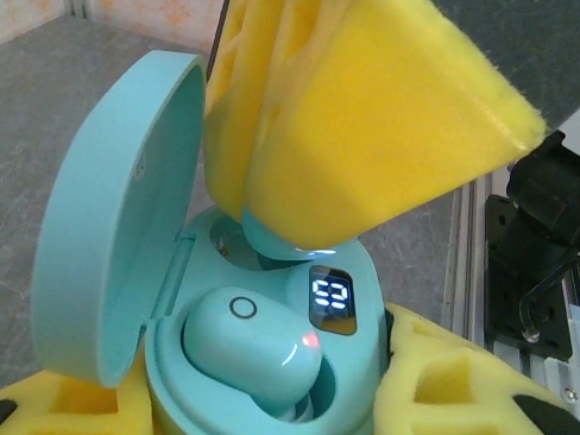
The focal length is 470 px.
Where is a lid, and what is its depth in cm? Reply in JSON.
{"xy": [121, 193], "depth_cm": 4.9}
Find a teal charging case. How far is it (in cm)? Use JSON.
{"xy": [145, 294], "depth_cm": 7.6}
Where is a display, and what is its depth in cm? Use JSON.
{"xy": [332, 304], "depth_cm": 8.1}
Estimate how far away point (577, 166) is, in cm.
36.8
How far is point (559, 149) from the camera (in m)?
0.379
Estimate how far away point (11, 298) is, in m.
0.391
